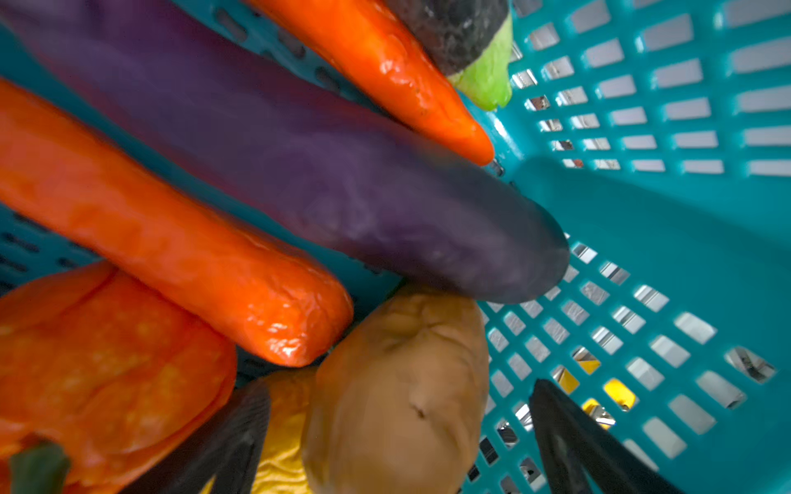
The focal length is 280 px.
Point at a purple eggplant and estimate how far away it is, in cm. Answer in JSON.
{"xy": [342, 183], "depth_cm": 7.1}
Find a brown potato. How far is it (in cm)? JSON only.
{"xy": [398, 397], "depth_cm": 7.3}
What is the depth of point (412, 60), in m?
0.084
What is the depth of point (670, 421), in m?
0.087
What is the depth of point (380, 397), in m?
0.073
